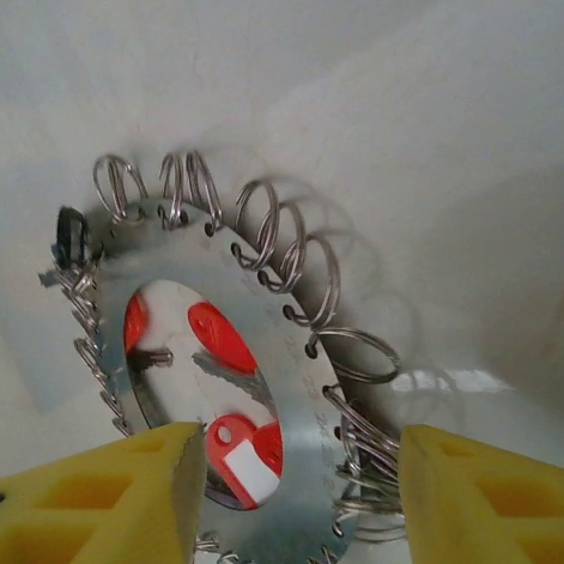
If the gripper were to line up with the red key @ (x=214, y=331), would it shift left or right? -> Left!
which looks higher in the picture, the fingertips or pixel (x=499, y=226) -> In the picture, pixel (x=499, y=226) appears higher than the fingertips.
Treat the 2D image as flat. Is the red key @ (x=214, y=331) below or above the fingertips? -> In the 2D image, the red key @ (x=214, y=331) is above the fingertips.
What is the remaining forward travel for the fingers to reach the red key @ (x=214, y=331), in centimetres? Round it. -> 6 cm or so.
